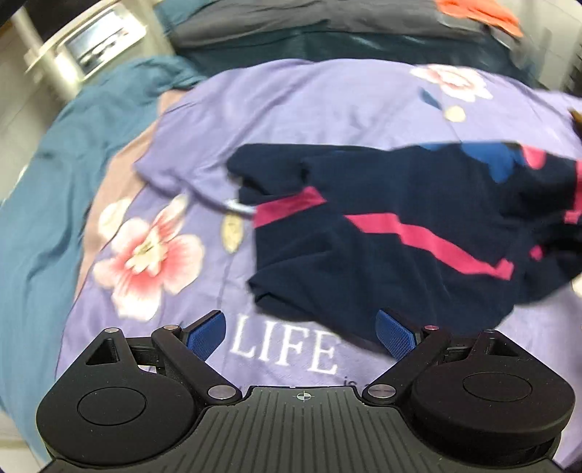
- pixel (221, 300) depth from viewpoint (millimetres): 287
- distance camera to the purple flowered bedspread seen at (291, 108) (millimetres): 415
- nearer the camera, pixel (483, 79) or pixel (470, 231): pixel (470, 231)
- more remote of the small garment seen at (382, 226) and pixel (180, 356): small garment seen at (382, 226)
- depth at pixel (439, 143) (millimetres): 333
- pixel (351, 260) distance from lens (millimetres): 284
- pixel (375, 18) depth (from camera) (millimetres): 607
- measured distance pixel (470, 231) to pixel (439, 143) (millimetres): 140
